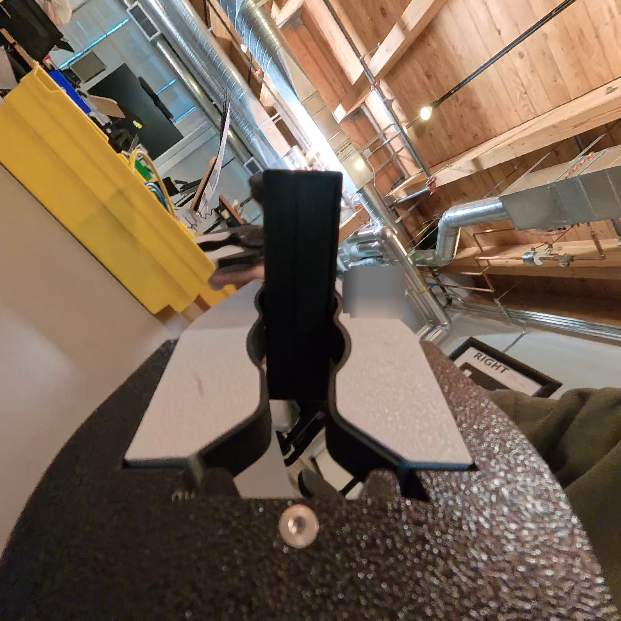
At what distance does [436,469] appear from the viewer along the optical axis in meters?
0.06

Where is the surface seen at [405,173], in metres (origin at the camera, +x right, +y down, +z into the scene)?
(1.263, -1.837, 4.243)

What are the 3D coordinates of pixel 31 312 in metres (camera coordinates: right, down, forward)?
(-0.182, 0.001, 0.199)

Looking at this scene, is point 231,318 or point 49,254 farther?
point 49,254

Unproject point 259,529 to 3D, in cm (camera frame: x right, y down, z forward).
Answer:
(-0.8, 3.4, 4.8)

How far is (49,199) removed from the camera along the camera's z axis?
0.35 m

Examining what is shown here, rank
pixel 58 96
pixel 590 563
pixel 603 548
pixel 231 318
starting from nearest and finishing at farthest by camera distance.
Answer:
1. pixel 590 563
2. pixel 231 318
3. pixel 603 548
4. pixel 58 96

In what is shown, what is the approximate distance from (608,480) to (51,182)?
24.73 inches

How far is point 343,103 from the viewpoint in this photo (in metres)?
3.70

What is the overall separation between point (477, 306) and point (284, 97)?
138.06 inches

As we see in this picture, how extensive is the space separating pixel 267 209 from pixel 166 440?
6.7 centimetres

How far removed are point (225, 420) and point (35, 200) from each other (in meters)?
0.43

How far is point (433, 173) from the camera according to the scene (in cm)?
348.3

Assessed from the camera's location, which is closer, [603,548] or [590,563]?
[590,563]

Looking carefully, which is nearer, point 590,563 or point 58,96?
point 590,563

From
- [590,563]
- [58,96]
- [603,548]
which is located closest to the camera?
[590,563]

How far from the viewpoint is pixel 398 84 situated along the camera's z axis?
3.37 meters

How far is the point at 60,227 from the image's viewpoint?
1.153 feet

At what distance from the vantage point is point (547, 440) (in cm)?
36.1

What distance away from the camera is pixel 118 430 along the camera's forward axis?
0.07 meters

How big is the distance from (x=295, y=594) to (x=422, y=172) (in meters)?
4.28

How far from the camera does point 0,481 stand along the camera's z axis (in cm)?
11.5

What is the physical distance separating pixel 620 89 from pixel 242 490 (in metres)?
2.77
